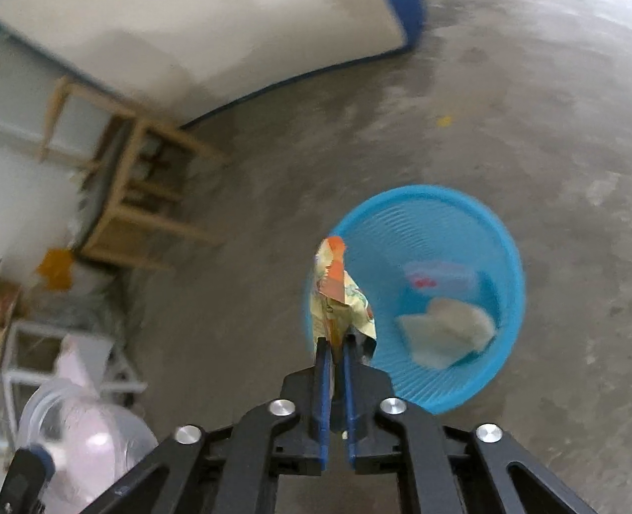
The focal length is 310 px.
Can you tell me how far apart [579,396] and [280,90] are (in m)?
1.221

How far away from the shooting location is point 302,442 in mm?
66

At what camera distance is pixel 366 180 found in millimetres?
664

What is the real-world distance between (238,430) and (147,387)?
1.446m

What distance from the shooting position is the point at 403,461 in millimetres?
60

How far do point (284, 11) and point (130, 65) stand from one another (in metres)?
0.849

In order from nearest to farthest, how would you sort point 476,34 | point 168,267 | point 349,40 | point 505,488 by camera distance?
point 505,488 → point 476,34 → point 349,40 → point 168,267

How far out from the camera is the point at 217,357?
854mm

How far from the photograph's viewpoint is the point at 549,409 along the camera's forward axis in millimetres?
321

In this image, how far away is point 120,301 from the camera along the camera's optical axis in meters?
1.476

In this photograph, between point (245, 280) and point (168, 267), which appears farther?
point (168, 267)

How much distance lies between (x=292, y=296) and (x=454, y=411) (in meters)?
0.436

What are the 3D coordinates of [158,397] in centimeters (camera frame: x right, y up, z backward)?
(-67.9, -57.9, -107.4)

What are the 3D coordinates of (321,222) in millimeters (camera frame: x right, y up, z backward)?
(14, 82, -716)

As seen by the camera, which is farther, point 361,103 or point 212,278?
point 212,278

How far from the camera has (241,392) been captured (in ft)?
2.463

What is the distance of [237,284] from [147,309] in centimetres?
74.2

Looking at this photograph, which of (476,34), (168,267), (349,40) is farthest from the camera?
(168,267)

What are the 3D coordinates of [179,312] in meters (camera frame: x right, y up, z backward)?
(-0.520, -0.203, -1.066)

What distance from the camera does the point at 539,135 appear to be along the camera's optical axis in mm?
430

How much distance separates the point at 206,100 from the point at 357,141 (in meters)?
0.903

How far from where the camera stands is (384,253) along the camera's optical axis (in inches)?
16.48

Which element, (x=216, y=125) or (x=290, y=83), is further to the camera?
(x=216, y=125)
